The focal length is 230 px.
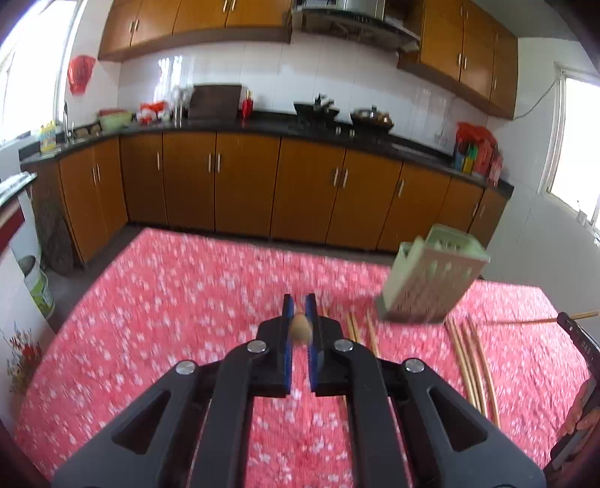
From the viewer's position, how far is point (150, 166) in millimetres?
1247

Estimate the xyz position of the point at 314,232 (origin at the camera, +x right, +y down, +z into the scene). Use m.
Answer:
(0.101, -0.086, 1.550)

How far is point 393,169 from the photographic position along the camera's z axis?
1.304 metres

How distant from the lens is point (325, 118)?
134.1cm

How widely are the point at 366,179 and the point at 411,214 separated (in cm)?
44.5

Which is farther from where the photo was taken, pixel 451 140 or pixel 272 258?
pixel 451 140

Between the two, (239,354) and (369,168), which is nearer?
(239,354)

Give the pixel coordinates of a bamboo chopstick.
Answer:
(300, 327)

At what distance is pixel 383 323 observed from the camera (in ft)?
1.057

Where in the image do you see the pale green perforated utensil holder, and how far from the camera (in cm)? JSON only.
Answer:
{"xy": [423, 285], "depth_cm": 27.9}

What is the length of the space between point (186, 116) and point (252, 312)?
74.44 inches

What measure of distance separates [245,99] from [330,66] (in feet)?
2.391

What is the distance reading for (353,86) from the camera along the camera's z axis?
1.489m

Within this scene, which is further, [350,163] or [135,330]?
[350,163]

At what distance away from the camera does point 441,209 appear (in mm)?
1445

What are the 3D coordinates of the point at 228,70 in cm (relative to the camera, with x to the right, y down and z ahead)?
(-56.4, -139.9, 139.8)

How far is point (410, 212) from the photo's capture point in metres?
1.467

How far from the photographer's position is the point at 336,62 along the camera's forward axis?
138.1cm

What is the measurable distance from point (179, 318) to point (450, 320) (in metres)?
0.436
